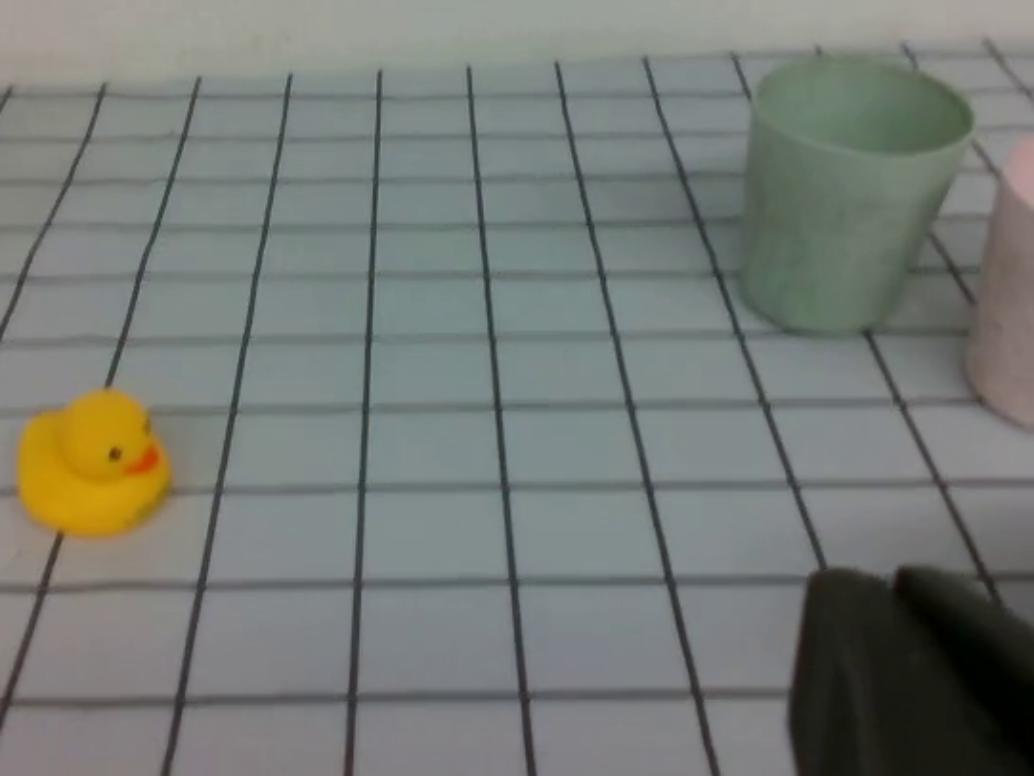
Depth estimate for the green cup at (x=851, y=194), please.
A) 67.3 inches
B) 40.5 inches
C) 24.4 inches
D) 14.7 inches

D

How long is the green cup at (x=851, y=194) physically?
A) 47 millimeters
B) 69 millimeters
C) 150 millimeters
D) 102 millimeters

D

